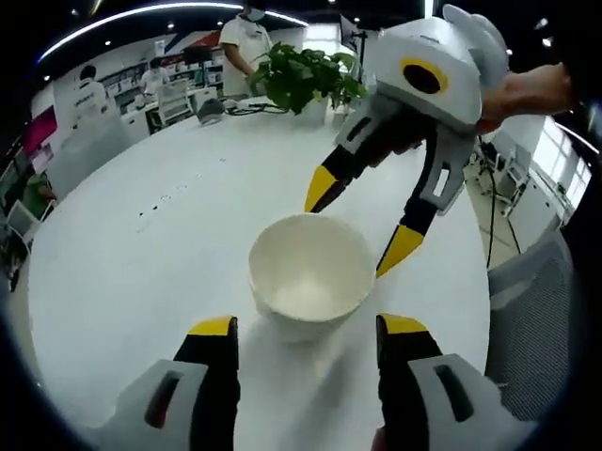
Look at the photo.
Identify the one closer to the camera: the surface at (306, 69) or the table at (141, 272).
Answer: The table at (141, 272).
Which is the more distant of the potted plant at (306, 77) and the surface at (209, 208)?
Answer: The potted plant at (306, 77).
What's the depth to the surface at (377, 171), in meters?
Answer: 0.434 meters.
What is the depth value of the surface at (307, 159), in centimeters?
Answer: 44.7 centimeters.
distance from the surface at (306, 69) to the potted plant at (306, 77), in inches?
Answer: 1.3 inches.
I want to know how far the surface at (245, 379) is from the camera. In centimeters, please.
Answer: 14.3 centimeters.
